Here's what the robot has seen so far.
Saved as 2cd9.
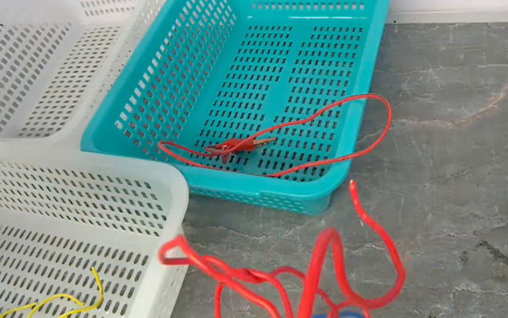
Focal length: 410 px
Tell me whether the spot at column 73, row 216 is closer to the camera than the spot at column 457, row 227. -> No
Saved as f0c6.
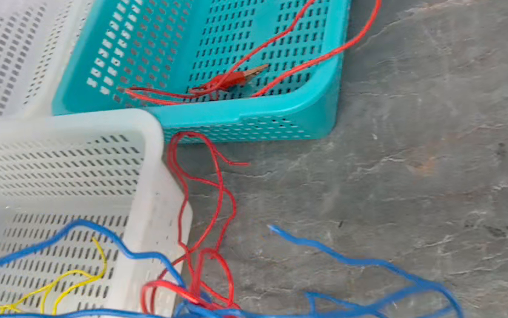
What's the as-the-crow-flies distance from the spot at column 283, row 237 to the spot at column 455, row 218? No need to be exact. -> 13 cm
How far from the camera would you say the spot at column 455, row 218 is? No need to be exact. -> 28 cm
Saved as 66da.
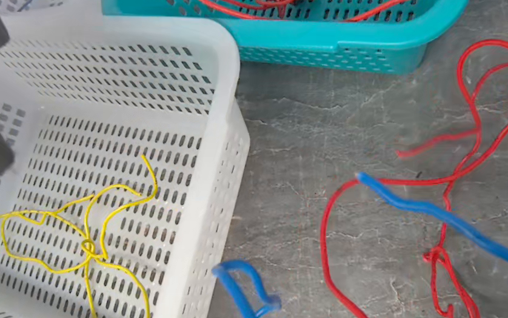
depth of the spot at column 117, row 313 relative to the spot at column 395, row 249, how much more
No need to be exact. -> 8 cm
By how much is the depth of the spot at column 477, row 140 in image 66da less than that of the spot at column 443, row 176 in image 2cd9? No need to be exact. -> 12 cm
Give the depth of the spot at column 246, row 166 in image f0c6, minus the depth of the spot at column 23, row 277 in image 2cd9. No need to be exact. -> -8 cm
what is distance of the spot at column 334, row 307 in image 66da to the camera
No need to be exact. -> 28 cm
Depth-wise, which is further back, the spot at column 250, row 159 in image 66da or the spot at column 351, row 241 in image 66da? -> The spot at column 250, row 159 in image 66da
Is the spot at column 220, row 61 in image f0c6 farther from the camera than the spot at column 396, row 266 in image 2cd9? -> Yes
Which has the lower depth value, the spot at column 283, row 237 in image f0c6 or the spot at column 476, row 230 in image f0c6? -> The spot at column 476, row 230 in image f0c6
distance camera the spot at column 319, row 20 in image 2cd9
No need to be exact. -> 56 cm
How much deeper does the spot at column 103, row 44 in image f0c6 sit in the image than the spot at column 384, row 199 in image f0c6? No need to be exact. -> 10 cm
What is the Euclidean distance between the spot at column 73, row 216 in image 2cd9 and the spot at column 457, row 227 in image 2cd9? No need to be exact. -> 39 cm
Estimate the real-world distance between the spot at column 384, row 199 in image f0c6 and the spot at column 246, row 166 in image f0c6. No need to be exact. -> 13 cm
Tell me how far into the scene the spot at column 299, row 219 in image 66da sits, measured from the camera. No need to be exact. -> 31 cm
